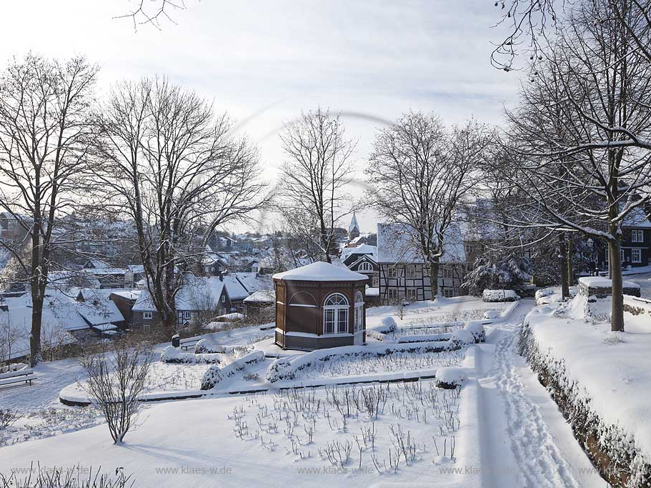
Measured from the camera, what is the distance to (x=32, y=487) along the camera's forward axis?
5780mm

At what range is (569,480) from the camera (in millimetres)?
6686

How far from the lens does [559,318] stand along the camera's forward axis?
1663cm

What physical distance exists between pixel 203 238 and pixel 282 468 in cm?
2127

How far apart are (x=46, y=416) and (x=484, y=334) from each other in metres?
15.3

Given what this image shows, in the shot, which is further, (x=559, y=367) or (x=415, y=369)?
(x=415, y=369)

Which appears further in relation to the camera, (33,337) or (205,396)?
(33,337)

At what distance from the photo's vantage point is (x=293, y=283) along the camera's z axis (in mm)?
19779

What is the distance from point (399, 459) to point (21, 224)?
64.8 feet

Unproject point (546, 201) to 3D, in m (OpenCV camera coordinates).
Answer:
(7.44, -1.44, 15.40)

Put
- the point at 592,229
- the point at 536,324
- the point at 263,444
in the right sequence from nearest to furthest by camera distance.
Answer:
1. the point at 263,444
2. the point at 592,229
3. the point at 536,324

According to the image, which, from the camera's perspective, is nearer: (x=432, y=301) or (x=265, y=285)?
(x=432, y=301)

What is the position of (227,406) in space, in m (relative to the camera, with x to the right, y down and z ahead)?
(-2.29, 3.81, 10.93)

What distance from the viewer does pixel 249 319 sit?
3126 cm

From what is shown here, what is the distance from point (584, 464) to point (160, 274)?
21273 mm

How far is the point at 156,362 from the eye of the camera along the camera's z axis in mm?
18722

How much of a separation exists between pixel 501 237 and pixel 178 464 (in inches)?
844

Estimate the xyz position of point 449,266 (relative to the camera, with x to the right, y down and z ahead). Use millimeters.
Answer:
(11445, 2119, 42547)

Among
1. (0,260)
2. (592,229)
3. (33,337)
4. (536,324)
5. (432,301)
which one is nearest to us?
(592,229)

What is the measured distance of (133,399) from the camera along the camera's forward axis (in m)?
8.56

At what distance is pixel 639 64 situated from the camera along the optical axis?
11.8 metres

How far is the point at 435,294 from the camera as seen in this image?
110ft

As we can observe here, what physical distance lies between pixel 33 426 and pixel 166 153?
17.1 meters
